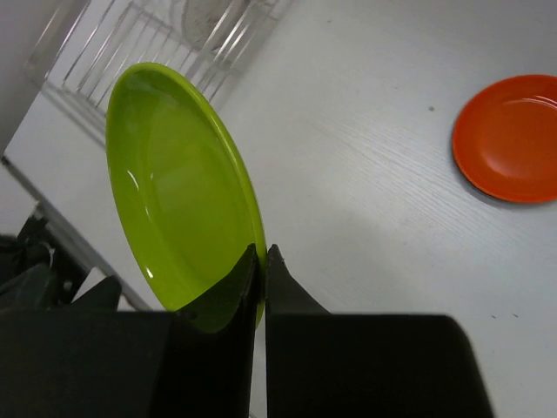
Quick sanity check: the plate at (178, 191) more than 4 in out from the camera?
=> yes
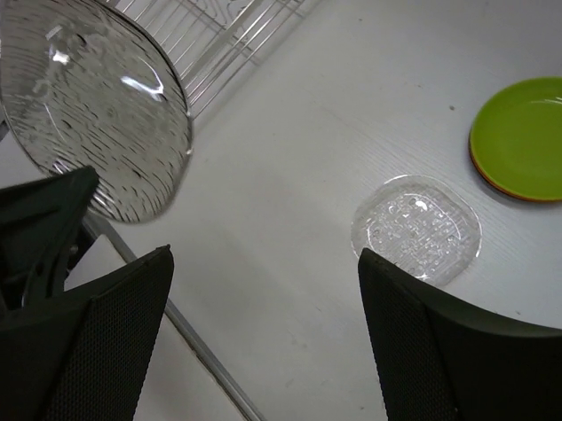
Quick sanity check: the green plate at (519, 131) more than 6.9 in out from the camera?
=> yes
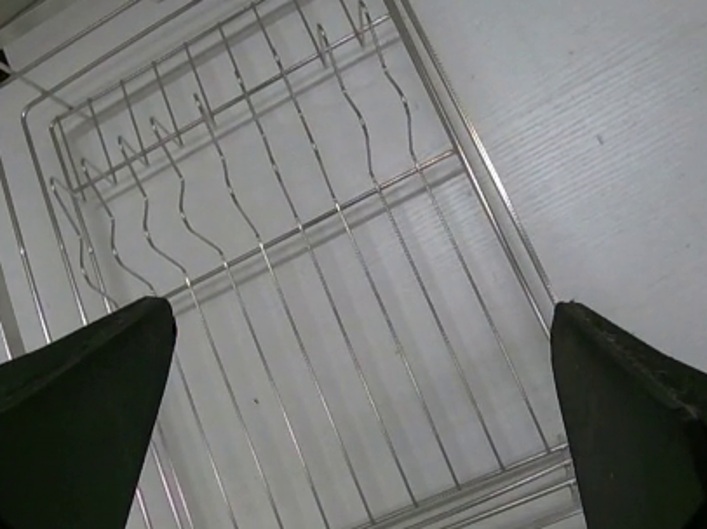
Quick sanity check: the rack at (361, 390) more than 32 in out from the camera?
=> no
